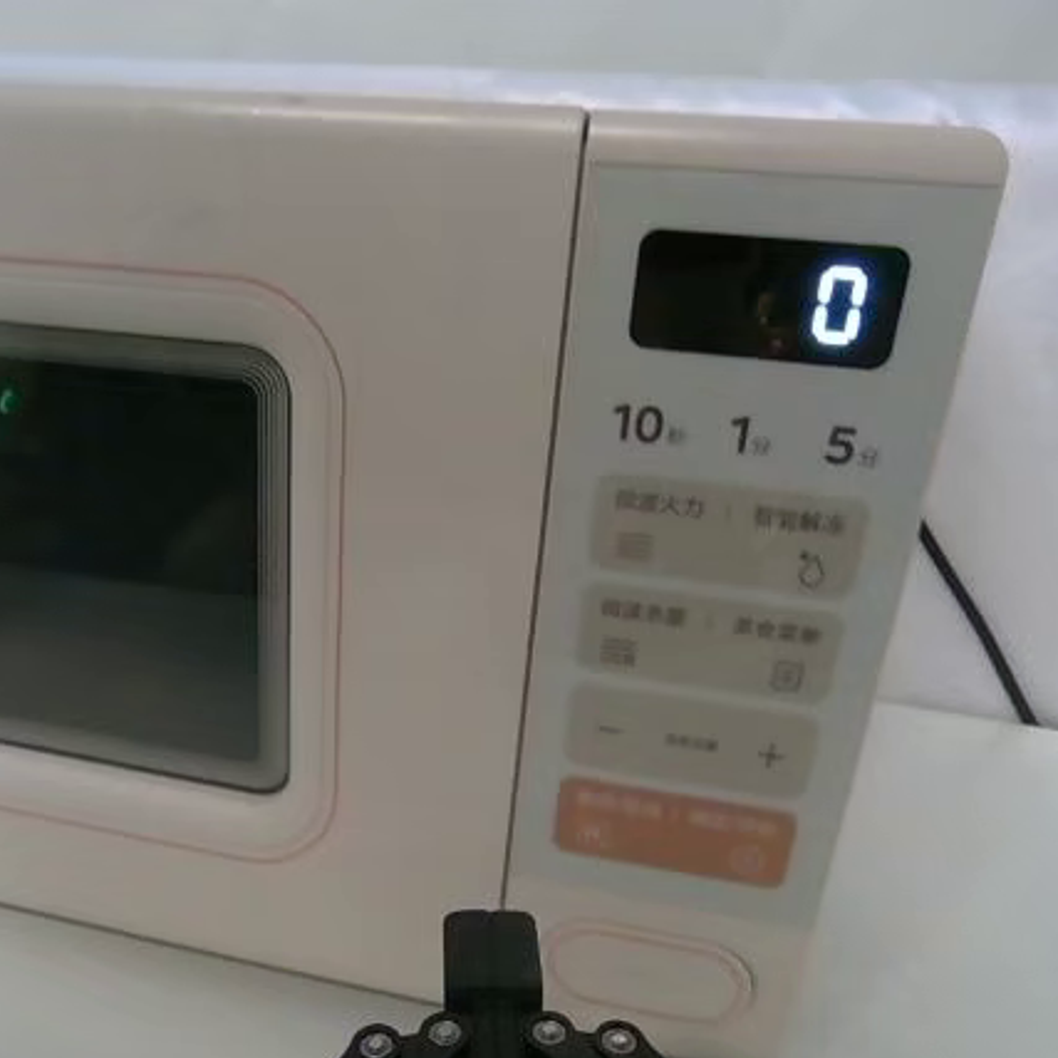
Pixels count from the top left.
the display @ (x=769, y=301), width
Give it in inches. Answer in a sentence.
The width across the display @ (x=769, y=301) works out to 0.9 in.
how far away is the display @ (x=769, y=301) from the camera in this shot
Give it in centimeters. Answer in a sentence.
The camera is separated from the display @ (x=769, y=301) by 19.8 cm.
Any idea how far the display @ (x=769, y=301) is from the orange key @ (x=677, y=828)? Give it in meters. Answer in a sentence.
The segment joining the display @ (x=769, y=301) and the orange key @ (x=677, y=828) has a length of 0.128 m.
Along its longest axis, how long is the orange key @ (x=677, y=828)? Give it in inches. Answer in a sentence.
Taking its longest dimension, the orange key @ (x=677, y=828) measures about 2.3 in.
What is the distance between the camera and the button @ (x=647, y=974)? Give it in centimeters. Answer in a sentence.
The distance between the lens and the button @ (x=647, y=974) is 26.4 cm.
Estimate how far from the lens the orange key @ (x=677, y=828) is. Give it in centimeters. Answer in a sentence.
From the lens, the orange key @ (x=677, y=828) is about 24.6 cm away.
